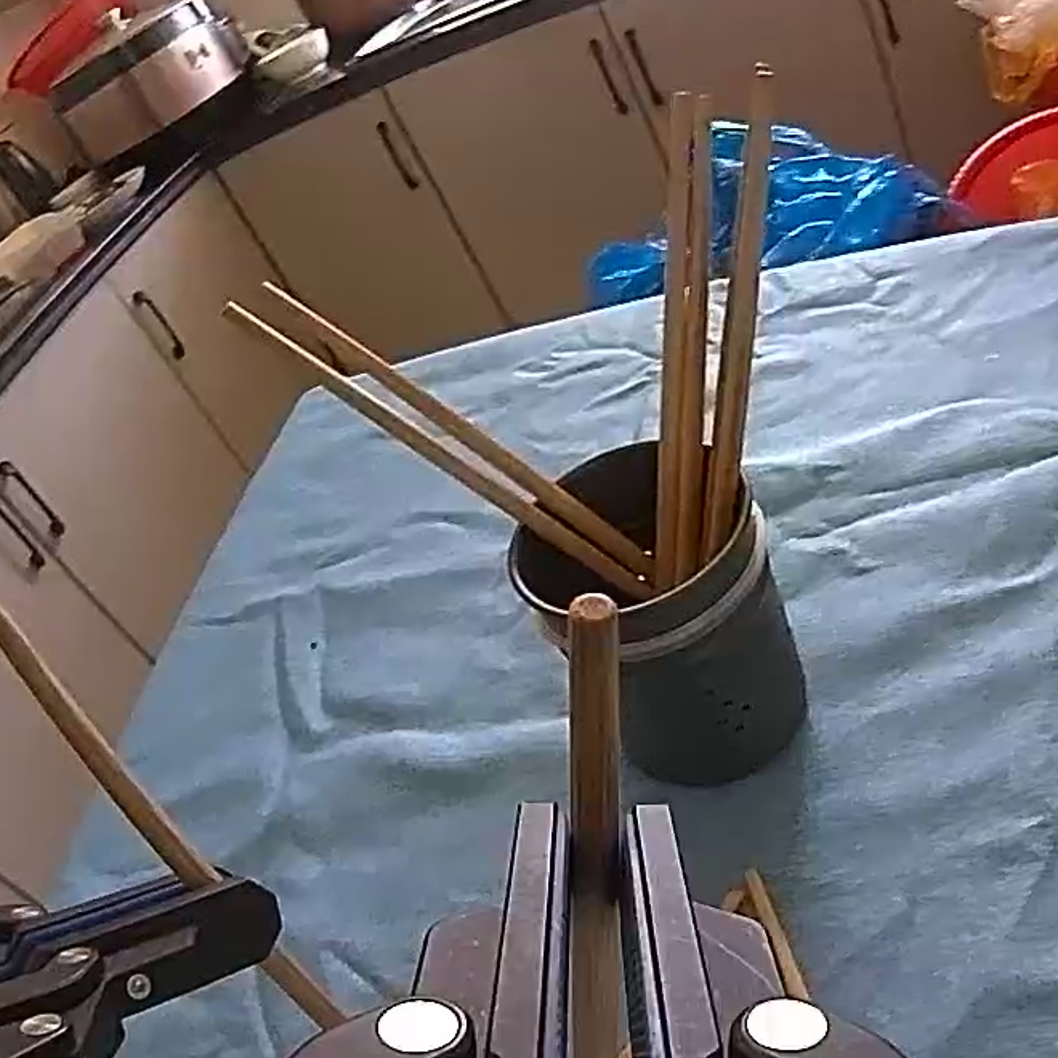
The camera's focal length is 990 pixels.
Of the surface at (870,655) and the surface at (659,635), the surface at (870,655) is lower.
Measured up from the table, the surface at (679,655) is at 7.5 centimeters.
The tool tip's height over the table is 18.8 centimeters.
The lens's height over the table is 29.6 centimeters.
